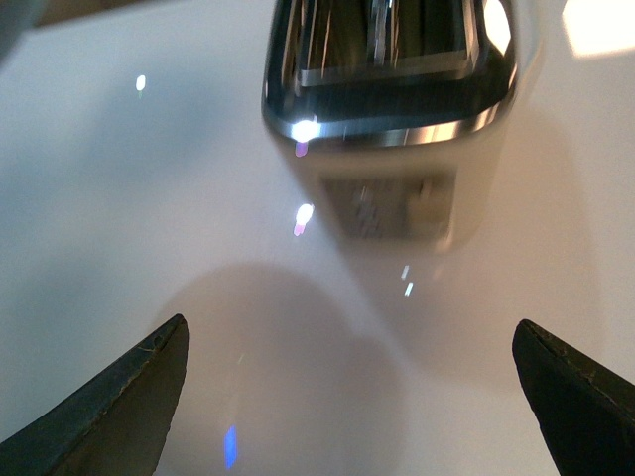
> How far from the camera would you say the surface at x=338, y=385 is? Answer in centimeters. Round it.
35
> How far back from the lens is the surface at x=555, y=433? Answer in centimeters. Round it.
9
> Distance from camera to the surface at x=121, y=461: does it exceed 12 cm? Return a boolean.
False
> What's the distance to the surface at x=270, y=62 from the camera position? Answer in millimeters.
243
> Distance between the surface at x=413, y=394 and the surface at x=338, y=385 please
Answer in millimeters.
65
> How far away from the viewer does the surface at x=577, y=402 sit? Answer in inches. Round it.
3
